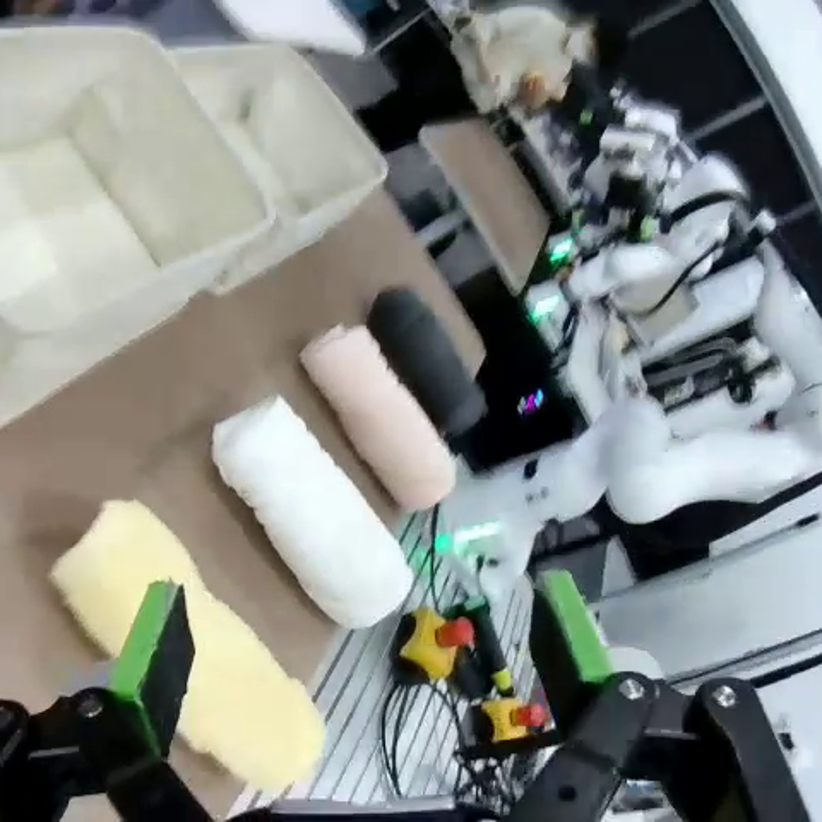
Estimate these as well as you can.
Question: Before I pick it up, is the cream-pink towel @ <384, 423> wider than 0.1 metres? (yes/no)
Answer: No

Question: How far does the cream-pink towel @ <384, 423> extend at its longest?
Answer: 0.21 metres, roughly.

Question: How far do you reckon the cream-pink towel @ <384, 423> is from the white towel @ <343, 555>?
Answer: My estimate is 0.18 metres.

